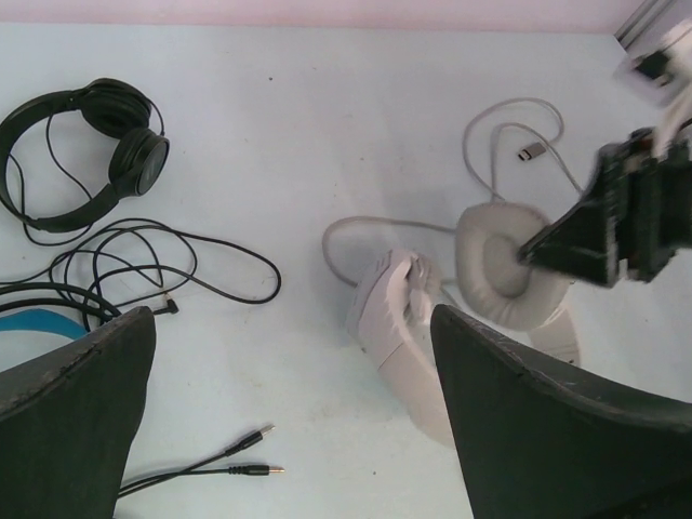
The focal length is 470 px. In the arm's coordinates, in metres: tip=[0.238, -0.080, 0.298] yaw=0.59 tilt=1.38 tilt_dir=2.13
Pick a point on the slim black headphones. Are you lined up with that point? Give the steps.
Slim black headphones: pixel (114, 107)
Spot straight below the gripper: (237, 438)
Gap right in the picture ≈ -0.149 m
Gap up in the picture ≈ 0.306 m
Picture right, in the arm's axes = (cos(yaw), sin(yaw)) = (cos(0.59), sin(0.59)) = (0.831, 0.556)
Picture up, in the arm's axes = (-sin(yaw), cos(yaw)) = (-0.556, 0.831)
Move = gap right · picture right + gap up · picture up = -0.149 · (0.831, 0.556) + 0.306 · (-0.556, 0.831) = (-0.294, 0.171) m
New position = tip + move = (0.238, -0.080) + (-0.294, 0.171) = (-0.056, 0.091) m
Distance to move = √((-0.294)² + 0.171²) = 0.340 m
Lined up (within 0.02 m)? 0.340 ≥ 0.02, so no
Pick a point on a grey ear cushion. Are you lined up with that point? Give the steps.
Grey ear cushion: pixel (511, 292)
Spot straight below the gripper: (237, 438)
Gap right in the picture ≈ 0.223 m
Gap up in the picture ≈ 0.110 m
Picture right, in the arm's axes = (cos(yaw), sin(yaw)) = (cos(0.59), sin(0.59)) = (0.831, 0.556)
Picture up, in the arm's axes = (-sin(yaw), cos(yaw)) = (-0.556, 0.831)
Move = gap right · picture right + gap up · picture up = 0.223 · (0.831, 0.556) + 0.110 · (-0.556, 0.831) = (0.124, 0.215) m
New position = tip + move = (0.238, -0.080) + (0.124, 0.215) = (0.362, 0.135) m
Distance to move = √(0.124² + 0.215²) = 0.248 m
Lined up (within 0.02 m)? 0.248 ≥ 0.02, so no
